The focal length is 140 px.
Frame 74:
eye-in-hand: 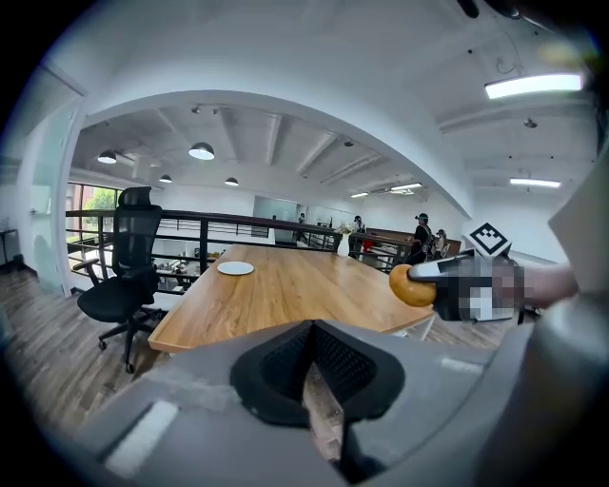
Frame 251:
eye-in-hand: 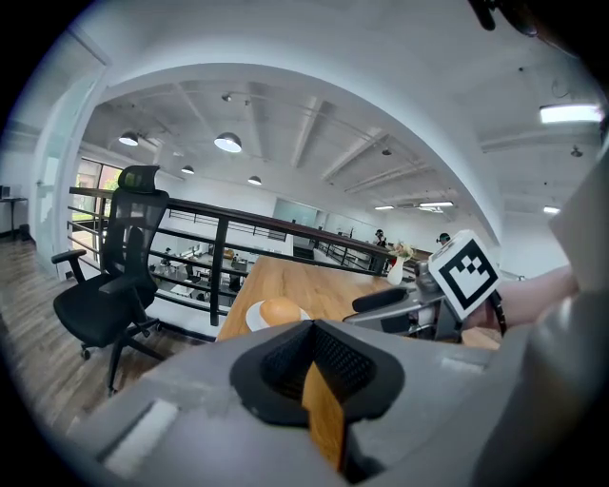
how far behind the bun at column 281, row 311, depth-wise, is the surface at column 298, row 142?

381 centimeters.

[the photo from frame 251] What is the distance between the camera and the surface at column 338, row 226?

619 centimeters.

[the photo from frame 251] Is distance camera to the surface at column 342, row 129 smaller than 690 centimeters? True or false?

True.

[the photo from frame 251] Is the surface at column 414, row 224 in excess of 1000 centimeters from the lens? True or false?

False.

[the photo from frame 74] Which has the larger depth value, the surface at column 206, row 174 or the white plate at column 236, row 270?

The surface at column 206, row 174.

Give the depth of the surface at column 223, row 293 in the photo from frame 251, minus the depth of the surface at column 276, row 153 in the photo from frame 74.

-397 centimeters.

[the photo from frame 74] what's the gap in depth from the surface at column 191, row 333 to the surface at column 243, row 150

450 centimeters.

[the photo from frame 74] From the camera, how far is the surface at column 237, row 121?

308 centimeters.

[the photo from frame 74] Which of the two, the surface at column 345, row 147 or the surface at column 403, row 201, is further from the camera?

The surface at column 403, row 201.

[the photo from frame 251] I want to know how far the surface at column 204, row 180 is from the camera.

520 centimeters.

